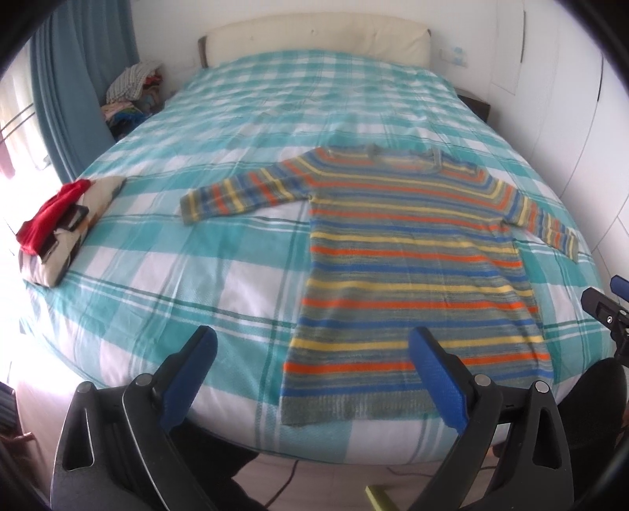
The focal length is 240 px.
Tell which is farther away: the spot at pixel x=515, y=329 or the spot at pixel x=251, y=85.
the spot at pixel x=251, y=85
Please report the distance between the lens and the spot at pixel x=273, y=213.
approx. 38 centimeters
In terms of depth, which comes first from the camera: the spot at pixel x=315, y=199 or the spot at pixel x=176, y=125?
the spot at pixel x=315, y=199
Find the depth of the spot at pixel x=412, y=296.
approx. 27 centimeters
Please report the distance between the lens and the spot at pixel x=300, y=425.
approx. 20 centimeters
